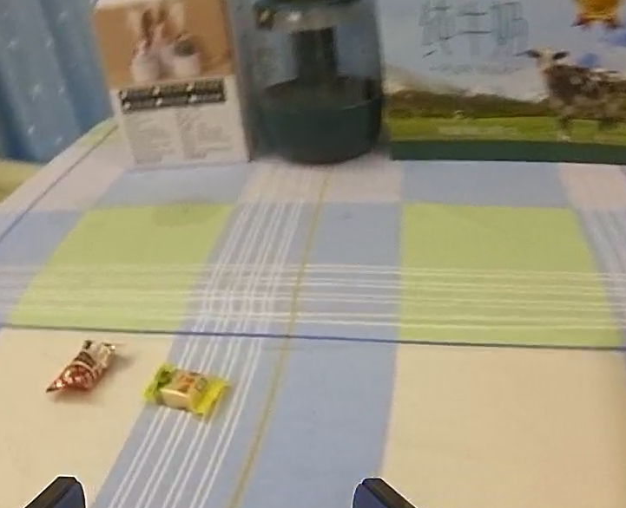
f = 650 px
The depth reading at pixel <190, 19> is 58.9 cm.
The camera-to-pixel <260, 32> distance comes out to 58.9 cm.
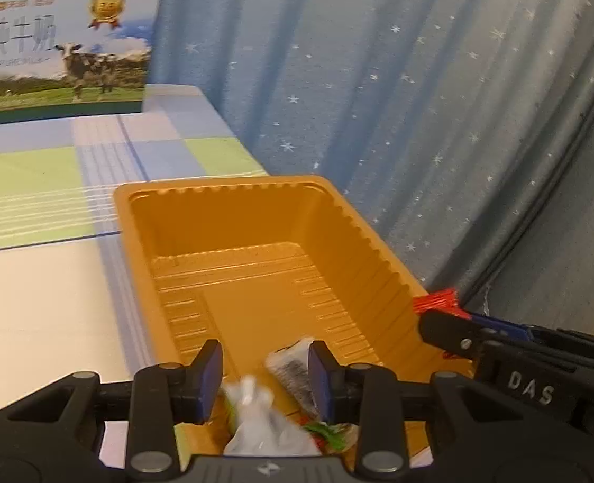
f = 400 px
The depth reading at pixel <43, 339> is 24.3 cm.
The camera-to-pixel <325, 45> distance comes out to 74.0 cm.
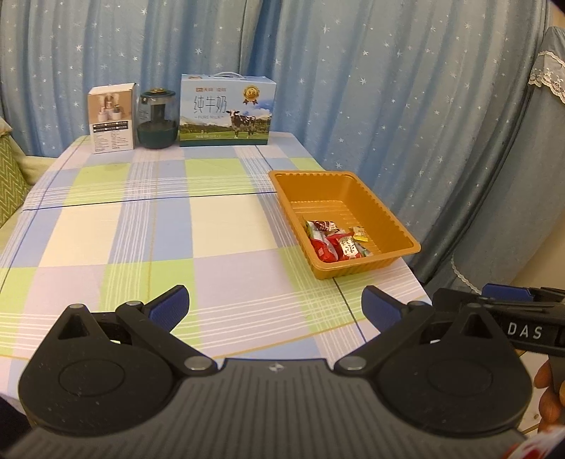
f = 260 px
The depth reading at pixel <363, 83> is 86.0 cm.
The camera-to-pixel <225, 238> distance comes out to 46.5 cm.
